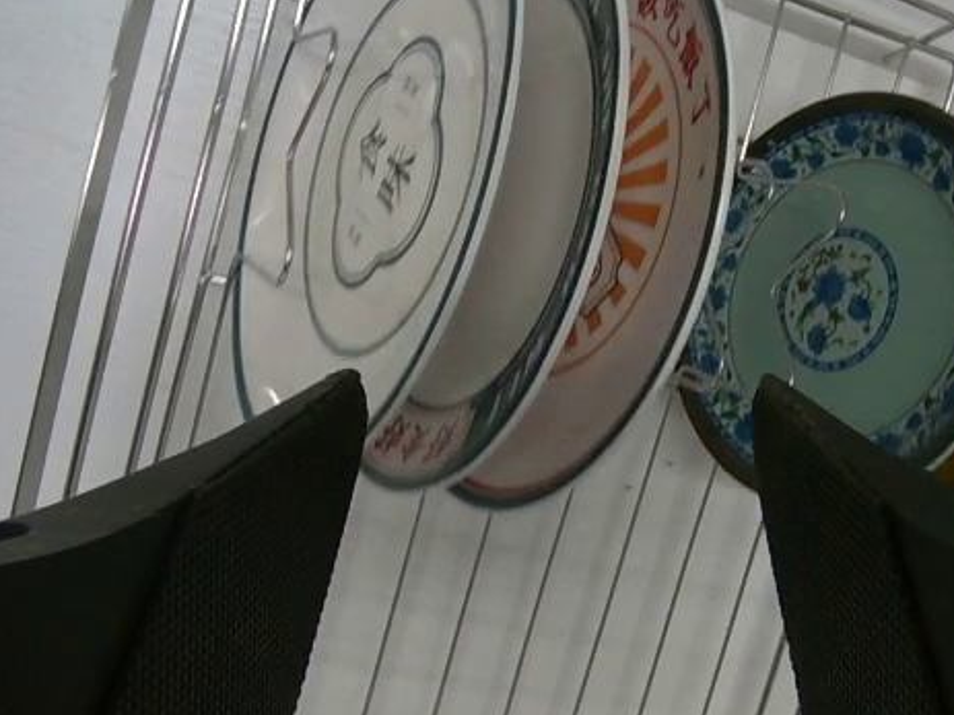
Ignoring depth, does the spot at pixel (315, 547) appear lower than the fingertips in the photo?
Yes.

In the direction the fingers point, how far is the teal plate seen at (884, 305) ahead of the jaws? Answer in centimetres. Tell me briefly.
About 9.7 cm along the axis.

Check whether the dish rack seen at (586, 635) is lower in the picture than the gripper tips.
Yes.

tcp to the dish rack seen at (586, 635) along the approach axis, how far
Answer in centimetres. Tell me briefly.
Around 3.6 cm forward.

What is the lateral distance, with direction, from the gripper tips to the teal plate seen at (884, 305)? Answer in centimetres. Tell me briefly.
Roughly 10.9 cm right for the teal plate seen at (884, 305).

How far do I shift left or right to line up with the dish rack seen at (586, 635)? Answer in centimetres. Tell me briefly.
About 0.4 cm right, I think.

